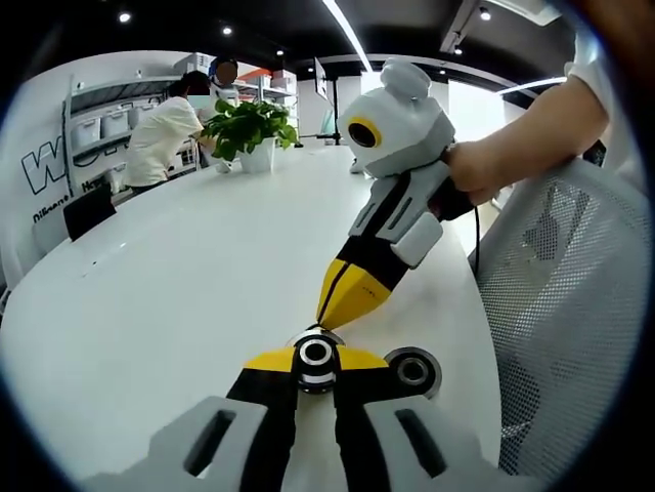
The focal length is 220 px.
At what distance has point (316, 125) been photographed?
16.413 ft

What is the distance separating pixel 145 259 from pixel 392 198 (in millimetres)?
344

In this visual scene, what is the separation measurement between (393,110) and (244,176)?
698mm

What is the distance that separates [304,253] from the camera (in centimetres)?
26.0

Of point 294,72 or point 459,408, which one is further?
point 294,72

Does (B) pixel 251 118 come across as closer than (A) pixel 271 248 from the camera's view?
No

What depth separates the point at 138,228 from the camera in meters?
0.365

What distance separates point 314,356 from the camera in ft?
0.404

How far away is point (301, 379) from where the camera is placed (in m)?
0.110

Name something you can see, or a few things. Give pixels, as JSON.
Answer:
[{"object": "mesh chair", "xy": [557, 308]}]

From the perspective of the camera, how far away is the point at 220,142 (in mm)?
660

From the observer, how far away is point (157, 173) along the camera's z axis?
0.940 m

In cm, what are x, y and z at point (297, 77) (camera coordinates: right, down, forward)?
(-74.2, -487.9, 463.2)

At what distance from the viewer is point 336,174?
651 millimetres

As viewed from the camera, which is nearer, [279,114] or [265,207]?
[265,207]

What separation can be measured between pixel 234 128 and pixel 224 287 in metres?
0.657

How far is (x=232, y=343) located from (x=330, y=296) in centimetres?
8.6

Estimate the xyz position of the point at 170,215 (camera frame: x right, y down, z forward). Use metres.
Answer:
(-0.359, -0.082, 0.411)
